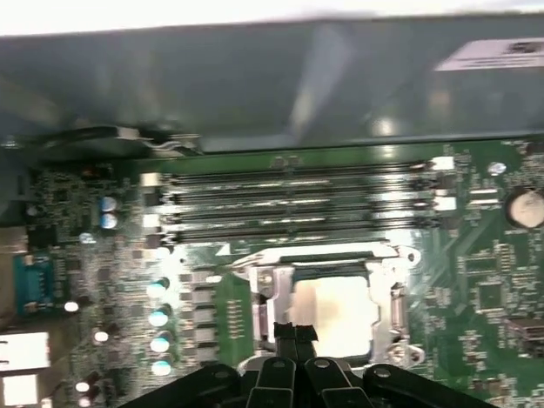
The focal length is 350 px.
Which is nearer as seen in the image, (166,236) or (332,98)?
(332,98)

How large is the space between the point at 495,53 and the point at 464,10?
0.02 metres

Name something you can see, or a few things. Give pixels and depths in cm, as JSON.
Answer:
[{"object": "cpu", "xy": [335, 312], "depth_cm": 18.4}, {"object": "blurred white sticker", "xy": [500, 54], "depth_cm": 8.2}]

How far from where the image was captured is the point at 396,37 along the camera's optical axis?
0.07 metres

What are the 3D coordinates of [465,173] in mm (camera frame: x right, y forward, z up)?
(110, 194, 17)

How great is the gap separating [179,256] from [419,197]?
0.445 ft

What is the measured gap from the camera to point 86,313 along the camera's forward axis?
18.8cm

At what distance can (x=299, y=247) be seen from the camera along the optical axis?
0.19m

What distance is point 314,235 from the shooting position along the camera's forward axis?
191 mm

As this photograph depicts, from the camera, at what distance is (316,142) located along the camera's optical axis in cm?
18.2

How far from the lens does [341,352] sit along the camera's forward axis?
18.4 centimetres

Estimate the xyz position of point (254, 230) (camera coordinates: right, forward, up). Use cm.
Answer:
(-1.0, 19.0, -1.5)

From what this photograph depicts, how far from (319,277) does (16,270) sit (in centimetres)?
15.7

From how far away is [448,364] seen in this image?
0.19 m

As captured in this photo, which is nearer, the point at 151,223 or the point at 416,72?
the point at 416,72

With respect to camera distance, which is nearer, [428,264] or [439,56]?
[439,56]

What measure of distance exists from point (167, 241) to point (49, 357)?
76mm

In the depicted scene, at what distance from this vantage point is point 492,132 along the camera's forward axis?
18.7cm
